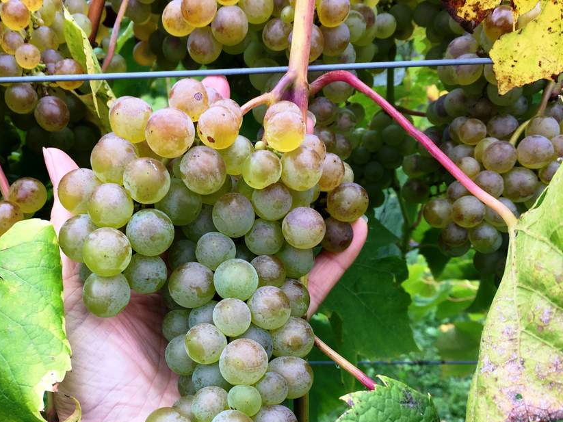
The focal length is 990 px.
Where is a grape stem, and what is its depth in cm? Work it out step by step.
Position in the image: (419, 139)
Edge pixels: (328, 72), (516, 219)
Size in pixels = √((516 − 328)² + (219 − 72)²) = 239 px
Physical size ≈ 8.7 cm
Distance = focal length × physical size / size in pixels = 990 × 8.7 / 239 = 36.0 cm
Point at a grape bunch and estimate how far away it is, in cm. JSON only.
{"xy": [211, 271], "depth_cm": 34.4}
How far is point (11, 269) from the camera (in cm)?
32.1
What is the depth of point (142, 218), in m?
0.332
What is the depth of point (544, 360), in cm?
30.5
